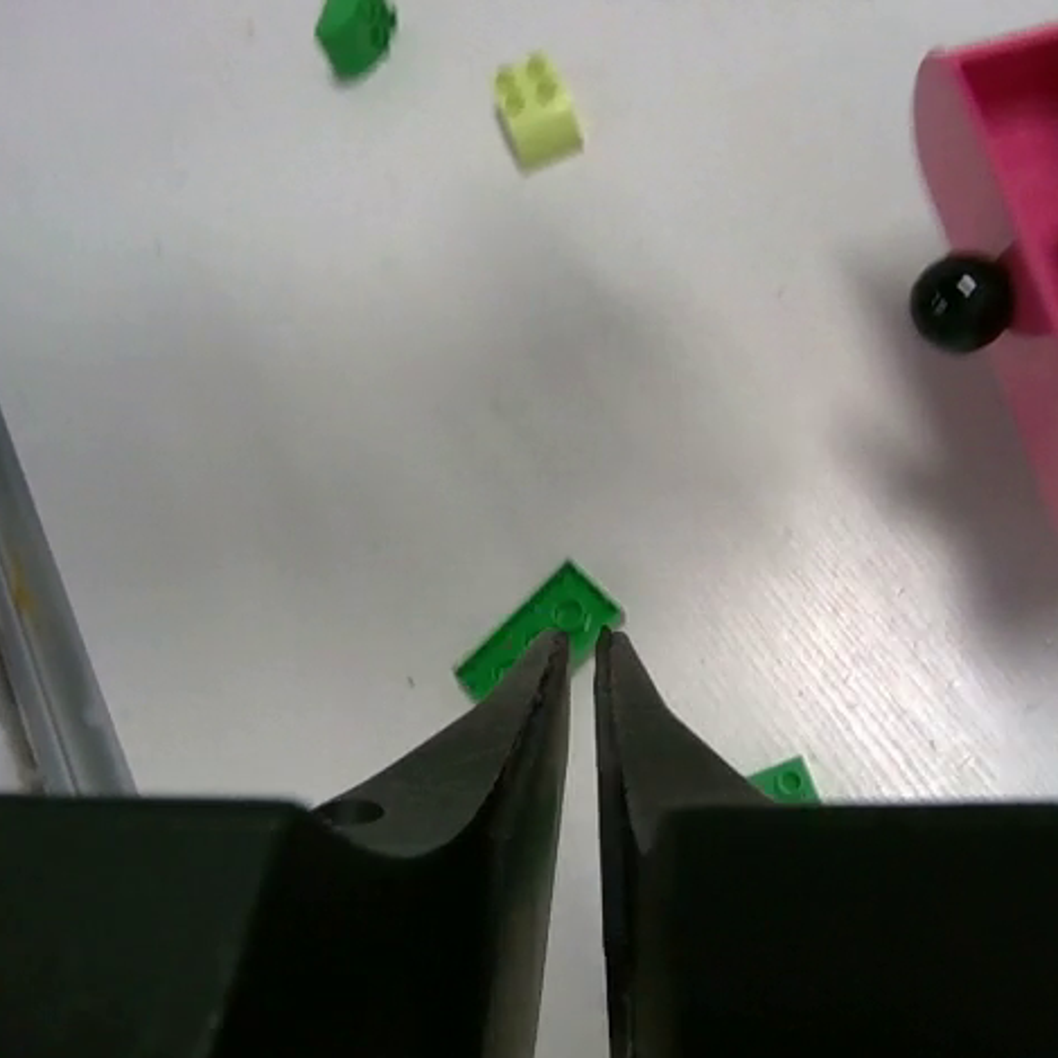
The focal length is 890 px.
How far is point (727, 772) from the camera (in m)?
0.089
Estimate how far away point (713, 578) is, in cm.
34.9
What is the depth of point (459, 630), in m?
0.359
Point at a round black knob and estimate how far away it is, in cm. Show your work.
Location: (964, 292)
Opposite edges: (910, 304), (1011, 304)
Size in the image = 1011 - 910 = 101 px
Actual size ~ 2.9 cm
Distance = focal length * actual size / size in the image = 890 * 2.9 / 101 = 25.6 cm
